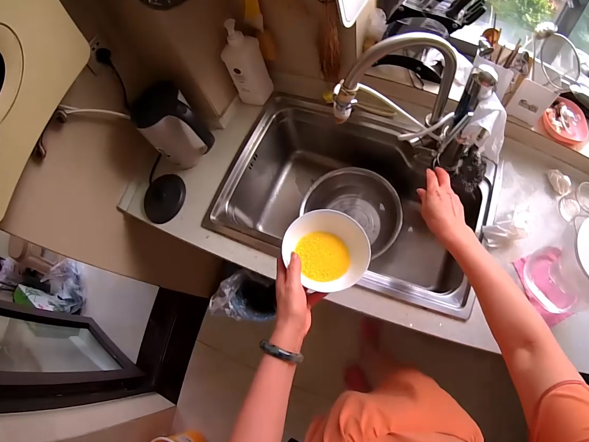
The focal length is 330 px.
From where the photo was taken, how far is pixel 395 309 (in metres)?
0.650

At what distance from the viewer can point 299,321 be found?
444 millimetres

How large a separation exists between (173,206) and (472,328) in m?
0.794

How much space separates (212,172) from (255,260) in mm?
277

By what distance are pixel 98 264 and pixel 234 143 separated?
1.923ft

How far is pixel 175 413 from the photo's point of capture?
4.557 feet

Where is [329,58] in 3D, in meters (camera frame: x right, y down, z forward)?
(0.069, -0.391, 0.711)

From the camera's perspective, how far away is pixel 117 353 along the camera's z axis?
1.504m

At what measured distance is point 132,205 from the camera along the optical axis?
0.866m

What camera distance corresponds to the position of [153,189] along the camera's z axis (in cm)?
83.8

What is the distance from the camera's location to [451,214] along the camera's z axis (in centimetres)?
49.0

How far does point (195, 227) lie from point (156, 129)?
26.4cm

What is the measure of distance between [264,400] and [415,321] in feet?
1.272

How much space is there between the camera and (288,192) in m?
1.021

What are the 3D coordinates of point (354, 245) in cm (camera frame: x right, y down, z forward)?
(10.0, 4.0, 53.0)

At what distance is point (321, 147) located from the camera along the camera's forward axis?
1239 mm

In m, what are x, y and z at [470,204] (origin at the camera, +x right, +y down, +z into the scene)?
(0.433, -0.043, 0.719)
